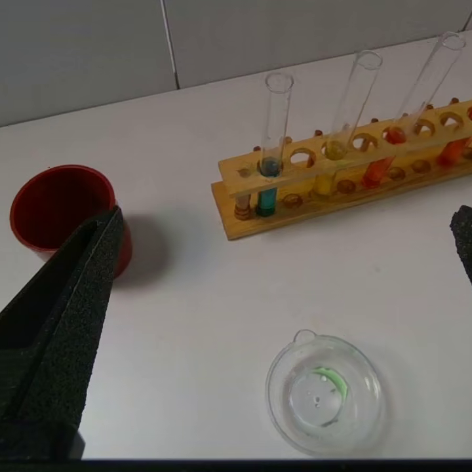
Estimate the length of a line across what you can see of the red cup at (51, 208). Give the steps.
Actual span ~ 8.1 cm
Endpoints: (16, 236), (98, 172)
Span in the image = sqrt((98 - 16)**2 + (236 - 172)**2) = 104 px
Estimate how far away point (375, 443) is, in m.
0.343
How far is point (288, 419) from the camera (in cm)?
34.9
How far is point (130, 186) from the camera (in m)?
0.456
